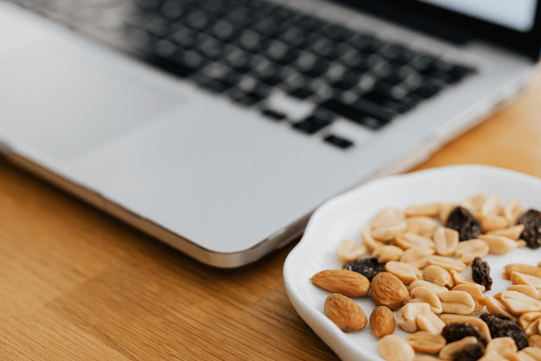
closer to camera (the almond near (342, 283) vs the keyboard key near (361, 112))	almond
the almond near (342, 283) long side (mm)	21
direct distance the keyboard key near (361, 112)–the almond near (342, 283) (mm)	114
